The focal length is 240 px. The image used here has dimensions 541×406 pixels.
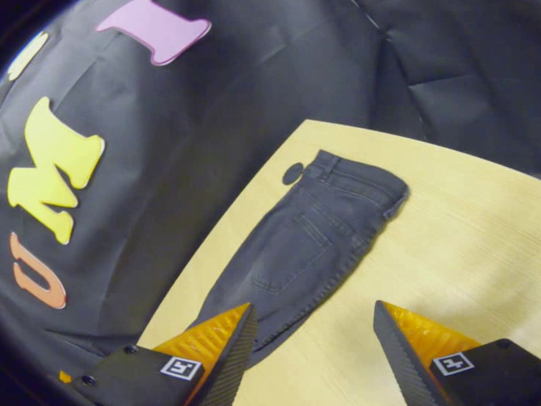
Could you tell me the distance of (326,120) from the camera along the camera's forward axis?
59.5cm

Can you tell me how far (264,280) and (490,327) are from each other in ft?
0.90

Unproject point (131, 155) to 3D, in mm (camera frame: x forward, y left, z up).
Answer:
(462, 323, 122)

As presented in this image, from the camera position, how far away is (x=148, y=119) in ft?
1.47

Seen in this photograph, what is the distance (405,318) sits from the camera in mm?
96

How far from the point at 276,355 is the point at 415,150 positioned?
0.34m

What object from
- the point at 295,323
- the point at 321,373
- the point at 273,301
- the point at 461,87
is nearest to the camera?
the point at 321,373

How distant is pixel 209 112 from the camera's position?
1.630ft

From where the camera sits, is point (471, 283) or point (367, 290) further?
point (367, 290)

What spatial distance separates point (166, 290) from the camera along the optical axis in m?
0.63

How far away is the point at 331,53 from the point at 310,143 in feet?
1.05

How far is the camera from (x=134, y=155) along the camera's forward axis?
1.527ft

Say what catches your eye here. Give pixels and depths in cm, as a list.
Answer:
- waist (356, 179): 27.2 cm
- wooden table (502, 234): 12.2 cm

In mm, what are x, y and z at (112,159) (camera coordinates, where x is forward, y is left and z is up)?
(449, 371, 115)

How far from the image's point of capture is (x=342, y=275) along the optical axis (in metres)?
0.22

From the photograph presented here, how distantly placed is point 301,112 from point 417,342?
60.9 centimetres

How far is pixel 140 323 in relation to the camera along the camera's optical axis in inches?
23.41

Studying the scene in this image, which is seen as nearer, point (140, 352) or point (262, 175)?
point (140, 352)
